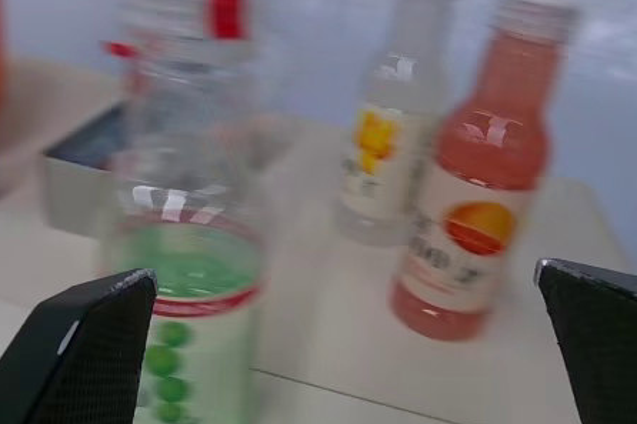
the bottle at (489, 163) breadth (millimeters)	59
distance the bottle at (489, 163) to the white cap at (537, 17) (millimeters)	75
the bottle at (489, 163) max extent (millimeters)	195
